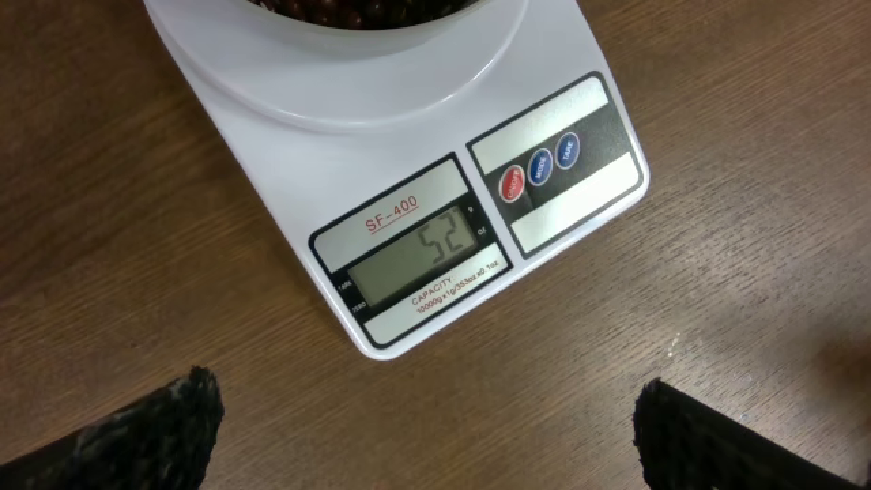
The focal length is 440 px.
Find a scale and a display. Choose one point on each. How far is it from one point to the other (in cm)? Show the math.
Scale: at (440, 155), depth ≈ 17.6 cm
Display: at (440, 242), depth ≈ 18.1 cm
Offset across the image ≈ 3.5 cm
Depth offset = 18.1 - 17.6 = 0.5 cm
Distance = sqrt(offset across the image^2 + depth offset^2) = sqrt(3.5^2 + 0.5^2) = 3.5 cm
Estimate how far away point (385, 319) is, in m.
0.180
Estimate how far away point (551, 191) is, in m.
0.190
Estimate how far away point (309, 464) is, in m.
0.192
